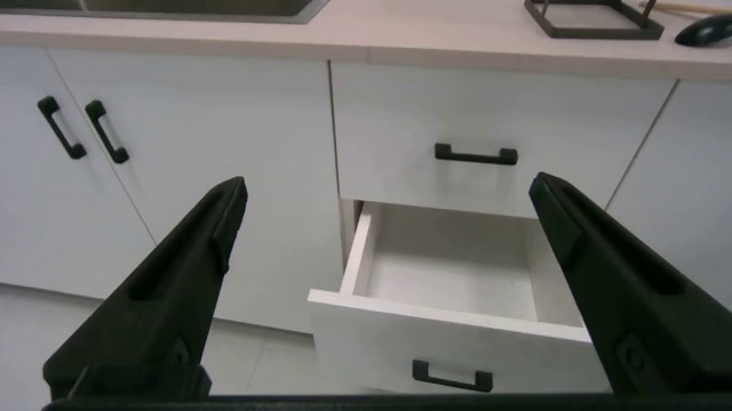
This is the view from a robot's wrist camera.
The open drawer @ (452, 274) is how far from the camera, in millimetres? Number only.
676
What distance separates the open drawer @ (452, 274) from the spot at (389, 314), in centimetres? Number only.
27.5
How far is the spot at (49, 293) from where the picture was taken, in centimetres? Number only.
106.9
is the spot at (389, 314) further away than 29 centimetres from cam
yep
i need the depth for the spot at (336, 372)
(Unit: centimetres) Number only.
55.9
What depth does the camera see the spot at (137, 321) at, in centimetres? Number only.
7.4
